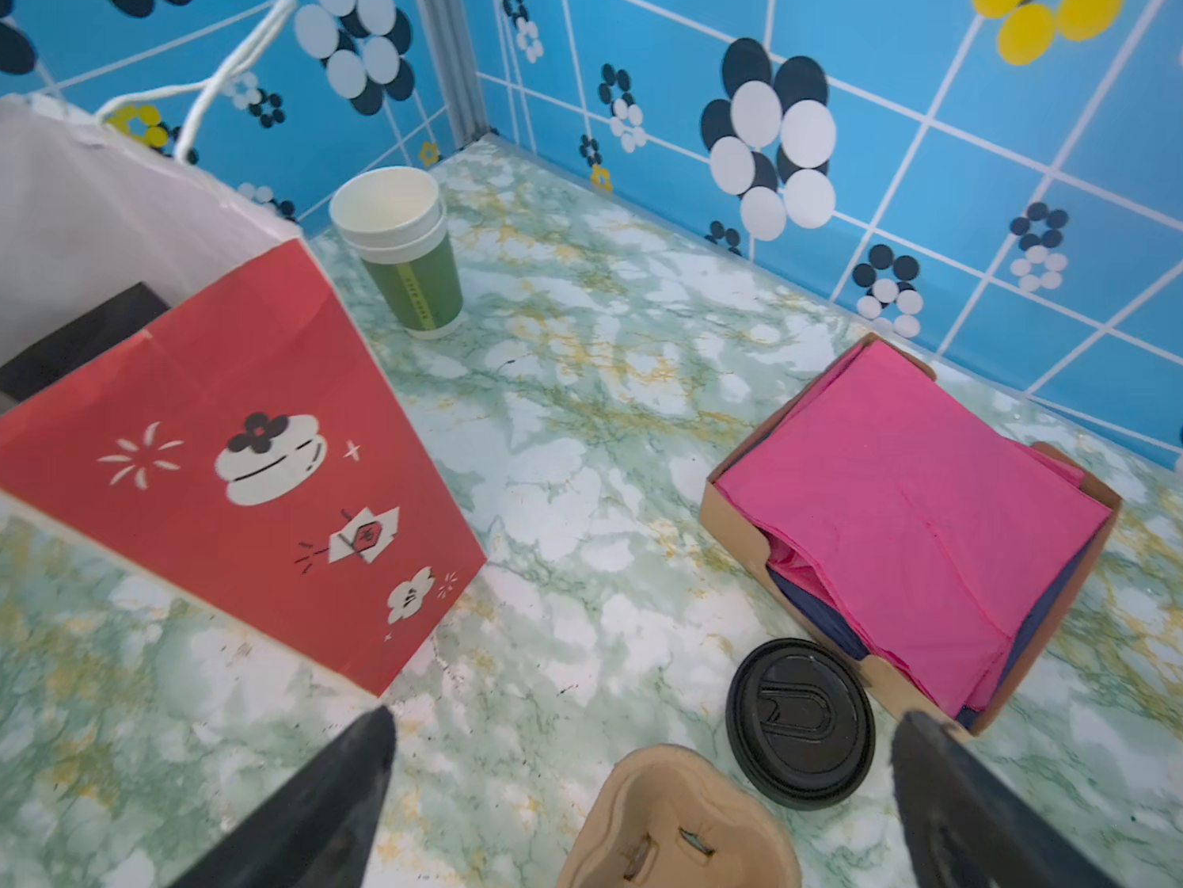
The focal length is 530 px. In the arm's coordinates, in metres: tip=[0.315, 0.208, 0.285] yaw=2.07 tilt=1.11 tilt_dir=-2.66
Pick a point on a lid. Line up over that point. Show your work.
Lid: at (796, 710)
Spot straight below the gripper: (618, 823)
Error right in the picture ≈ 0.110 m
Error up in the picture ≈ 0.057 m
Picture right, in the arm's axes = (cos(yaw), sin(yaw)) = (cos(2.07), sin(2.07)) = (-0.479, 0.878)
Picture up, in the arm's axes = (-sin(yaw), cos(yaw)) = (-0.878, -0.479)
Move = error right × picture right + error up × picture up = 0.110 × (-0.479, 0.878) + 0.057 × (-0.878, -0.479) = (-0.103, 0.069) m
Target = tip + move = (0.315, 0.208) + (-0.103, 0.069) = (0.212, 0.277) m
Length of the move = √((-0.103)² + 0.069²) = 0.124 m
Lined up to begin with (within 0.02 m)? 0.124 ≥ 0.02, so no
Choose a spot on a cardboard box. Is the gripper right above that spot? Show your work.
Cardboard box: at (721, 518)
Spot straight below the gripper: (618, 823)
Error right in the picture ≈ 0.073 m
Error up in the picture ≈ 0.174 m
Picture right, in the arm's axes = (cos(yaw), sin(yaw)) = (cos(2.07), sin(2.07)) = (-0.479, 0.878)
Picture up, in the arm's axes = (-sin(yaw), cos(yaw)) = (-0.878, -0.479)
Move = error right × picture right + error up × picture up = 0.073 × (-0.479, 0.878) + 0.174 × (-0.878, -0.479) = (-0.188, -0.019) m
Target = tip + move = (0.315, 0.208) + (-0.188, -0.019) = (0.127, 0.189) m
Length of the move = √((-0.188)² + (-0.019)²) = 0.189 m
Lined up (within 0.02 m)? 0.189 ≥ 0.02, so no
